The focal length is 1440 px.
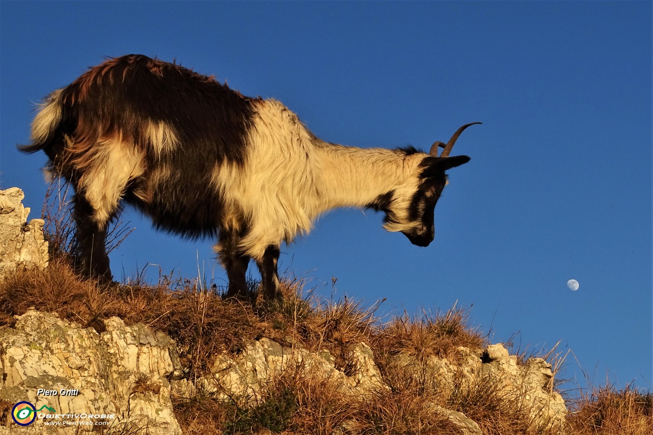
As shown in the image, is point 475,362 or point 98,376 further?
point 475,362

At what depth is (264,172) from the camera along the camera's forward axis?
555 inches

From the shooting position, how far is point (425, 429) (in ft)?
38.0

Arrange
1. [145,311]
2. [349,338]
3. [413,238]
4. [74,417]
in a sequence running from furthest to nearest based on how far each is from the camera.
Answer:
1. [413,238]
2. [349,338]
3. [145,311]
4. [74,417]

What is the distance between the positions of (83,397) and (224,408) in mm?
1906

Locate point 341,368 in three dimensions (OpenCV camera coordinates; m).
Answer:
(0.14, 1.41, 13.45)

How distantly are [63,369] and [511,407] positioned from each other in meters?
4.98

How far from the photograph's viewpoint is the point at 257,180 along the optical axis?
1401cm

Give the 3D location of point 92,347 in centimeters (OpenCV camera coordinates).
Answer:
(-173, 96, 1070)

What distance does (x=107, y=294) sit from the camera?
1188cm

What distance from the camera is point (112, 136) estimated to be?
1243cm

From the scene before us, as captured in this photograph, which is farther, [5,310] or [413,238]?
[413,238]

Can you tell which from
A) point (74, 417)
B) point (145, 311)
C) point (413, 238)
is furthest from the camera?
point (413, 238)

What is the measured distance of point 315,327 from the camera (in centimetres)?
1383

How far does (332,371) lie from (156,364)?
207 cm

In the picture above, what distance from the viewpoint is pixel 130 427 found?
10.2m

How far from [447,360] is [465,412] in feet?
5.53

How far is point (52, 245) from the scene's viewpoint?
1338 centimetres

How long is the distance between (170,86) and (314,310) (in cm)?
278

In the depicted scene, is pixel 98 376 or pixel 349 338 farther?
pixel 349 338

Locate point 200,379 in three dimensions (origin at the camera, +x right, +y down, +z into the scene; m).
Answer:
(-1.04, 1.34, 11.95)

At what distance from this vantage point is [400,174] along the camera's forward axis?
16.9m

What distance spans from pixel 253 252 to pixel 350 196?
2.46 metres
